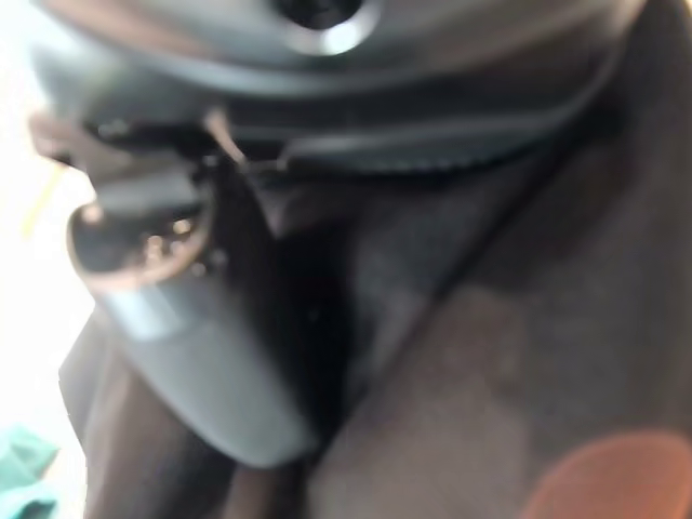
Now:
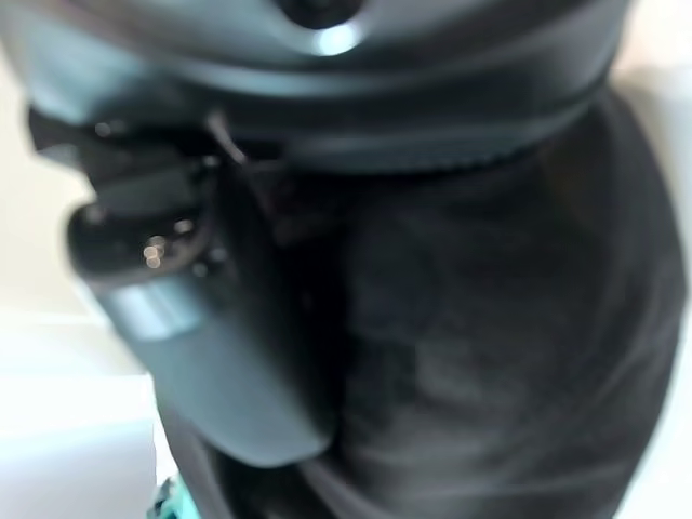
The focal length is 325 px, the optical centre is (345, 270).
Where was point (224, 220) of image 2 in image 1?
on the gripper
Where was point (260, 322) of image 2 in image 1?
on the gripper
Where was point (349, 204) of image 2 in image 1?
moved
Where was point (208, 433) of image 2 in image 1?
on the gripper
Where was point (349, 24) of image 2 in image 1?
moved
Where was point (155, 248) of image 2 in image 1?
moved
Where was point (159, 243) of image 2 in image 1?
moved
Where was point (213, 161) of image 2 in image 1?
on the gripper
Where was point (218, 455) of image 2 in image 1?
on the gripper
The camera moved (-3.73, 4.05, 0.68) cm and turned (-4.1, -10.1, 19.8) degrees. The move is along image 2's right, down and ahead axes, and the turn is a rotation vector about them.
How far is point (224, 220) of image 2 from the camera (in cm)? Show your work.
Same point in image 1: it moves with the camera, so can't triangulate
Depth ≈ 6.2 cm
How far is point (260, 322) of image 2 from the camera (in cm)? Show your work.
Same point in image 1: it moves with the camera, so can't triangulate
Depth ≈ 6.8 cm
